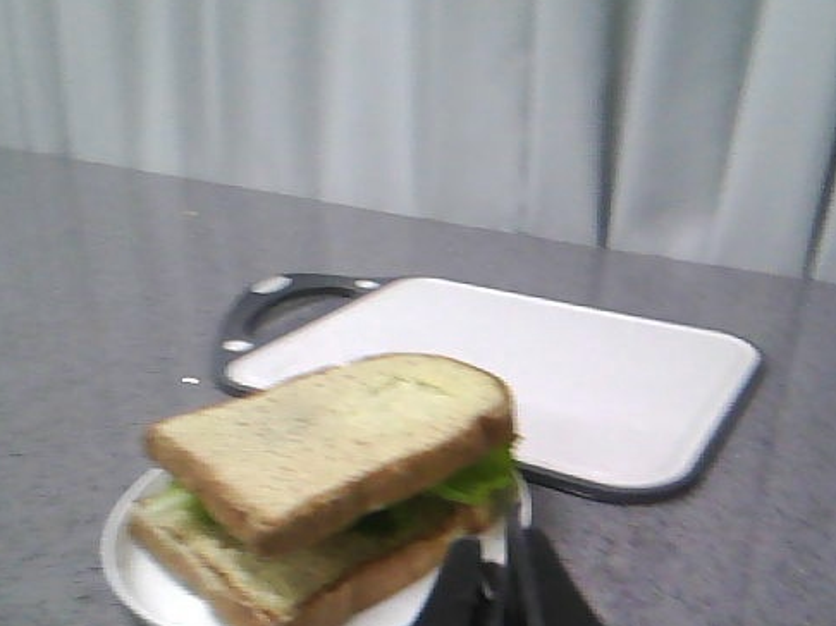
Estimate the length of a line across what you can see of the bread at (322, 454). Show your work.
Actual size ≈ 13.8 cm
Endpoints: (197, 494), (510, 395)
Apparent size = sqrt((510 - 197)^2 + (494 - 395)^2) = 328 px
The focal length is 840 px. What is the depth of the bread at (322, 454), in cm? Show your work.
Depth = focal length * actual size / apparent size = 840 * 13.8 / 328 = 35.3 cm
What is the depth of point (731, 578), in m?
0.377
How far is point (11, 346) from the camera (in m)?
0.590
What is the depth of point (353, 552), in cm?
33.9
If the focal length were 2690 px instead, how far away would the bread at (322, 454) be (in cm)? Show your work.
Depth = focal length * actual size / apparent size = 2690 * 13.8 / 328 = 113.2 cm
